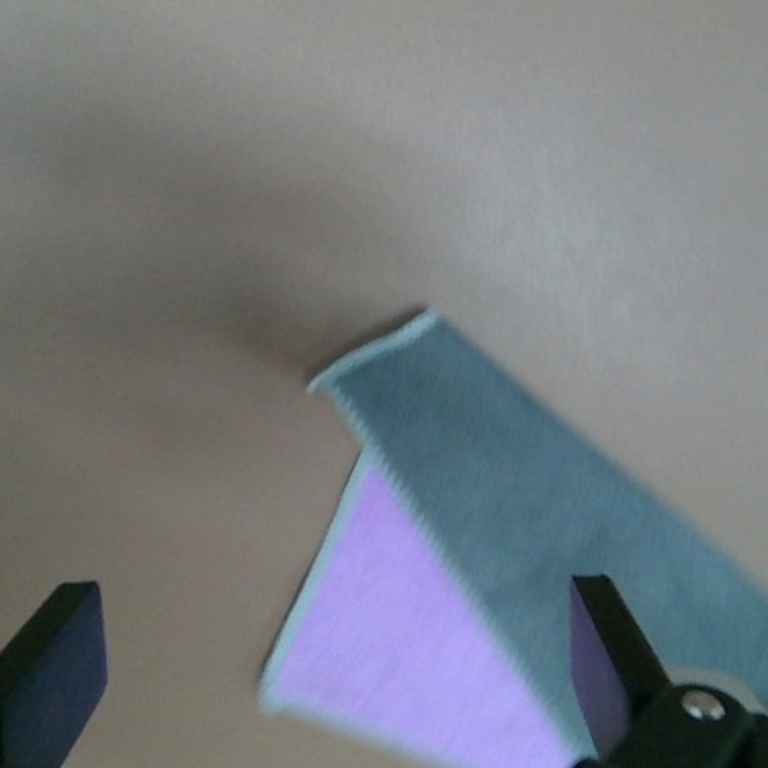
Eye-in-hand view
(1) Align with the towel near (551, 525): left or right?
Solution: Right.
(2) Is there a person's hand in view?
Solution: No, there is no hand in view.
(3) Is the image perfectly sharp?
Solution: No, the image looks somewhat soft and blurry.
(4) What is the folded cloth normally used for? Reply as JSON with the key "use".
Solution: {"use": "wiping or cleaning surfaces"}
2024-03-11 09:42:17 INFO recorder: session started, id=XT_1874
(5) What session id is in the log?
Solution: The session id is XT_1874.
